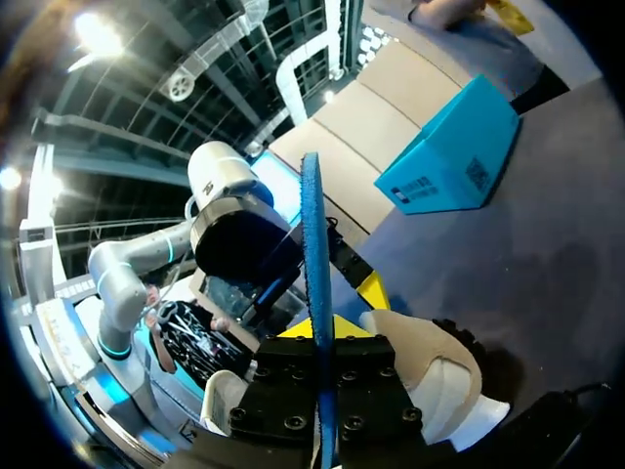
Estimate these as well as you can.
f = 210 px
**Question:** Need depth of the spot at pixel [169, 242] from the camera.
**Answer:** roughly 0.443 metres

**Question:** Which is closer to the camera if you compare the spot at pixel [187, 105] and the insole at pixel [312, 254]?
**Answer:** the insole at pixel [312, 254]

**Question:** What's the spatial distance between the insole at pixel [312, 254] and the spot at pixel [261, 72]?
**Answer:** roughly 5.485 metres

**Question:** Would the spot at pixel [437, 82] be more than 3.8 metres from the camera in this shot? Reply YES or NO.
**Answer:** NO

**Question:** I'm trying to tell which is farther from the camera, the spot at pixel [356, 389] or the spot at pixel [276, 188].
**Answer:** the spot at pixel [276, 188]

**Question:** depth from camera for the spot at pixel [437, 176]
**Answer:** roughly 0.300 metres

**Question:** What's the distance to the spot at pixel [261, 72] from the camera position?
**Answer:** roughly 3.501 metres

